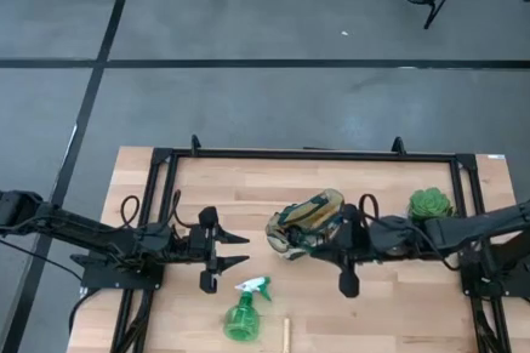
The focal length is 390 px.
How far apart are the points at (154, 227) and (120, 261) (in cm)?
18.2
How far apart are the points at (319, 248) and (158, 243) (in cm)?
32.5
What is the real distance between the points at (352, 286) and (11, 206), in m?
0.689
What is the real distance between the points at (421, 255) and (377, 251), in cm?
8.4
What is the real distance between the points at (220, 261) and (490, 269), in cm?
62.4
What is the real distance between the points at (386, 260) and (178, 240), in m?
0.448
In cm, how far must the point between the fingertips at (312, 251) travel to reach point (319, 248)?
2.0
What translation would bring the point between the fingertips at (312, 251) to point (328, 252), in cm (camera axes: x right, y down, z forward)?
3.2, 0.0, -3.0
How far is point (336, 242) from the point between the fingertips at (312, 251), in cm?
6.3
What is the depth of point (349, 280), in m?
0.729
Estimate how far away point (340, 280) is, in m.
0.733
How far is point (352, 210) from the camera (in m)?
0.797
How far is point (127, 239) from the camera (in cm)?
83.5
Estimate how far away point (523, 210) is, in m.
0.667
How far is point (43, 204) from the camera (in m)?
0.759
